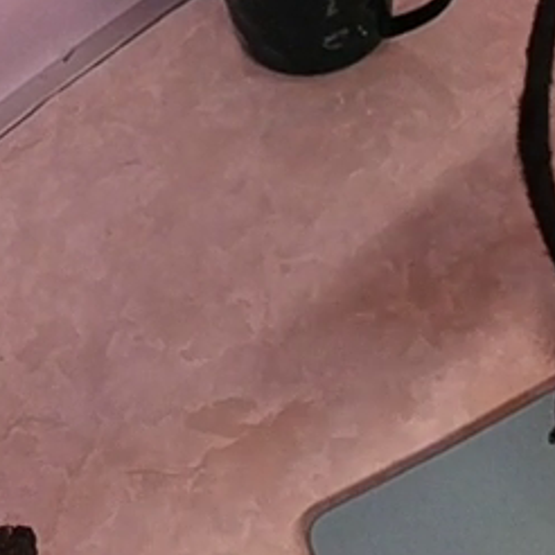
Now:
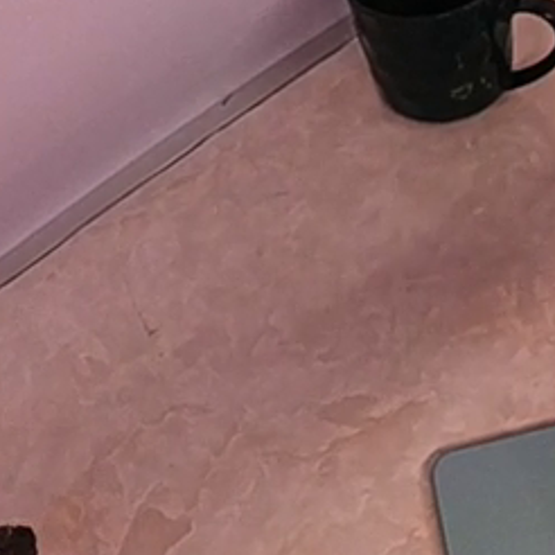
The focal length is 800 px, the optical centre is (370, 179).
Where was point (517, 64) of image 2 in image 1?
[398, 8]
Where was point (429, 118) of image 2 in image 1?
[298, 71]
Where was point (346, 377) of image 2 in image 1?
[215, 378]
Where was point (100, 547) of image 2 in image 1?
out of view
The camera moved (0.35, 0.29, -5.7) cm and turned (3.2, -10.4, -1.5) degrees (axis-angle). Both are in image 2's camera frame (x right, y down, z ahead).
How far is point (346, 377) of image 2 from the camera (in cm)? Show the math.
Match in image 1: (215, 378)
Lens distortion: too large to triangulate
Depth by eye ≈ 37.1 cm
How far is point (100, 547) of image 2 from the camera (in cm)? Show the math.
Match in image 1: out of view, so can't triangulate
Depth by eye ≈ 33.7 cm
